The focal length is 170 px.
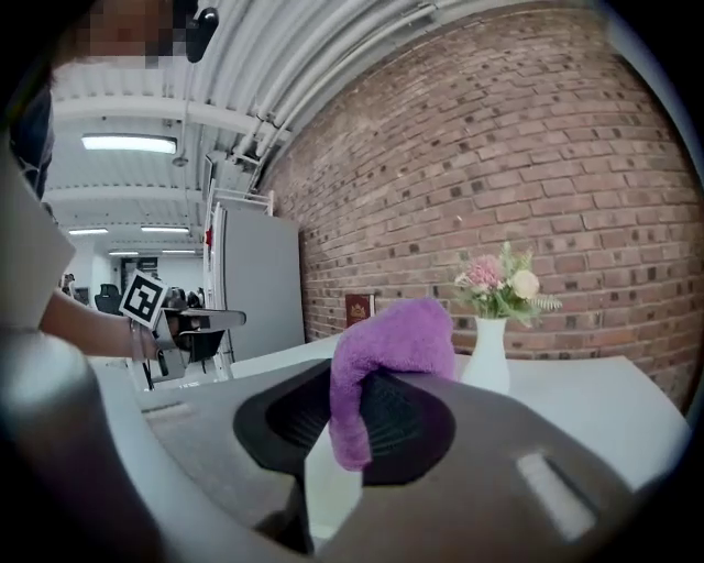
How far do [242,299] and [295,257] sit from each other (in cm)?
45.2

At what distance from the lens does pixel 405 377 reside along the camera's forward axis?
0.235 feet

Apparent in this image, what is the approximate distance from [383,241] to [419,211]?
8.19 inches

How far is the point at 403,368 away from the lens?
0.254ft

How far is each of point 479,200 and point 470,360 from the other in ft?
1.690

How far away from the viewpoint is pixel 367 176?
79.4cm

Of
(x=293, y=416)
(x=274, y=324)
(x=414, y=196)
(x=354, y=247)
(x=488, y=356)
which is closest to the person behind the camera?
(x=293, y=416)

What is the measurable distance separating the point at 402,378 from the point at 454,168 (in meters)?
0.736

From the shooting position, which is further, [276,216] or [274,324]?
[276,216]

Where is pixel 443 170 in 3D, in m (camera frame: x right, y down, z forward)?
(0.380, -0.410, 0.532)

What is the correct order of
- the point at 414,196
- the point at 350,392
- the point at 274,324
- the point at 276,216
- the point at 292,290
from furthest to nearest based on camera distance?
the point at 276,216
the point at 292,290
the point at 274,324
the point at 414,196
the point at 350,392

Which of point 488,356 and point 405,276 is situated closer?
point 488,356

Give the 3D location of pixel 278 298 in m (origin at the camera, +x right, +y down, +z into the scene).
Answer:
(-0.439, 0.148, 1.030)

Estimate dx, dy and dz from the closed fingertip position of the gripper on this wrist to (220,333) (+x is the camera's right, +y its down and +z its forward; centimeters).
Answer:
(-21.2, 4.8, 13.4)

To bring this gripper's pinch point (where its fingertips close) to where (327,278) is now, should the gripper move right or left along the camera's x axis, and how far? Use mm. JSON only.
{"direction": "left", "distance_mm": 116}

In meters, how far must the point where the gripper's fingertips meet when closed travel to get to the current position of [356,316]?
0.718

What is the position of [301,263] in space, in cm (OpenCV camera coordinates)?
(-34.8, -9.7, 126.9)

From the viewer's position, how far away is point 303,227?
1251mm

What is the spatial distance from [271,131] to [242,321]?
1841 mm

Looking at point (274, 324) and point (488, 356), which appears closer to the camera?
point (488, 356)

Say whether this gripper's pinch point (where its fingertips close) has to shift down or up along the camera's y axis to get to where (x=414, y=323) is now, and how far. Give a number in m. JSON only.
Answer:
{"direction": "up", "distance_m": 0.026}

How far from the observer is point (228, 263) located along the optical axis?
32.38 inches

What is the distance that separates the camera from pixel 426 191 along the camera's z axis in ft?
1.944

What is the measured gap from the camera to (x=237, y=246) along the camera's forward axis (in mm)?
864

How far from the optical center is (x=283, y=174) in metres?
1.576

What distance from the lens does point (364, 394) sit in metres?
0.087
